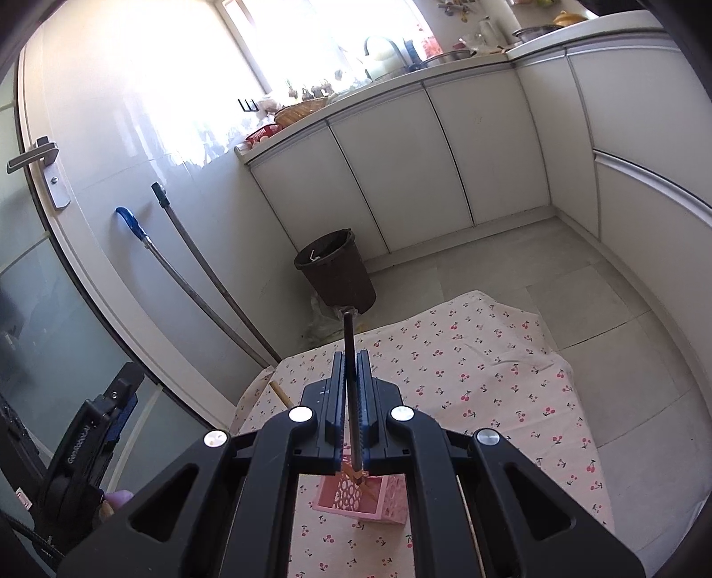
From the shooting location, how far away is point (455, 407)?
342mm

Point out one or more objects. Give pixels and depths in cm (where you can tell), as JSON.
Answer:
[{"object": "dark chopstick", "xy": [349, 338]}, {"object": "cloth", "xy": [467, 378], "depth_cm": 37.0}, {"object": "basket", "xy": [361, 503], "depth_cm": 25.2}, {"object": "brown waste bin", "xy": [338, 271], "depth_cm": 98.6}]

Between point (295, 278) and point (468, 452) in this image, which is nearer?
point (468, 452)

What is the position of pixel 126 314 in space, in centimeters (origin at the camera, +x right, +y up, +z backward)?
(-40.8, -3.8, -37.4)

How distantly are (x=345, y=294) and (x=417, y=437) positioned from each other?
0.97 m

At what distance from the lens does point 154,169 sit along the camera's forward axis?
1.939 feet

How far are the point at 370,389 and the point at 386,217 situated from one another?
43.07 inches

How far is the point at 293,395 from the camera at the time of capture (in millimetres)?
515

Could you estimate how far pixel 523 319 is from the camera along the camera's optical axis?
44.0cm

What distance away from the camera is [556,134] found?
64.6cm

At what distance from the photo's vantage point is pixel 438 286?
3.379 ft

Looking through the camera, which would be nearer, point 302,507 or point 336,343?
point 302,507

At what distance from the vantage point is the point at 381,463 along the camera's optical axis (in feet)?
0.22

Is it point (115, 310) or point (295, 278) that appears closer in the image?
point (115, 310)

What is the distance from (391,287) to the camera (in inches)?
45.98

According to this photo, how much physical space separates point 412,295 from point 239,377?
27.44 inches

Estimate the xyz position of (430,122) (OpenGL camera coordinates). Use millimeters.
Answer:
(297, 646, -858)

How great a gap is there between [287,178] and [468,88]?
0.83m
